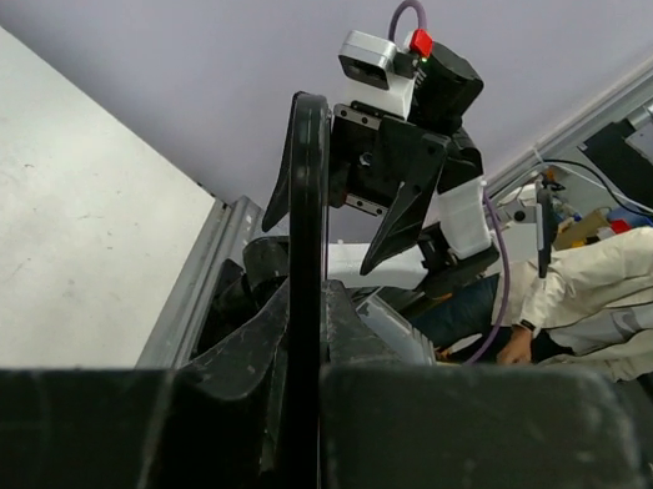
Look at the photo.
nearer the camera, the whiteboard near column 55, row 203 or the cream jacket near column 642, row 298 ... The whiteboard.
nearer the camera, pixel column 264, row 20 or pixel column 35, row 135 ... Pixel column 35, row 135.
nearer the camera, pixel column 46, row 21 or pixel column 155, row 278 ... Pixel column 155, row 278.
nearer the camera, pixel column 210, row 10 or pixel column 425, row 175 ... Pixel column 425, row 175.
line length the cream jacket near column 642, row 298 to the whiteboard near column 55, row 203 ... 131.3 cm.
